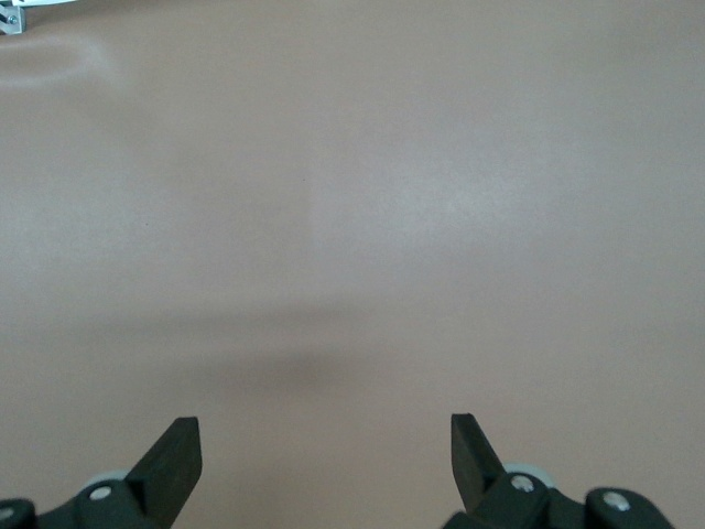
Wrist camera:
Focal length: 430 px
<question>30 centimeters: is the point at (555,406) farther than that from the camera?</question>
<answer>yes</answer>
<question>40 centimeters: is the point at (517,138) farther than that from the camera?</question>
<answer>yes</answer>
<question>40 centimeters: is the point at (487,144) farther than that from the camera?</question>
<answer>yes</answer>
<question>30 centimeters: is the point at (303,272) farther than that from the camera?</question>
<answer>yes</answer>
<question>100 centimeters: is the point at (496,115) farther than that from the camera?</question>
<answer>no</answer>
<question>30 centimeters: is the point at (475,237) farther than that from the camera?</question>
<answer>yes</answer>
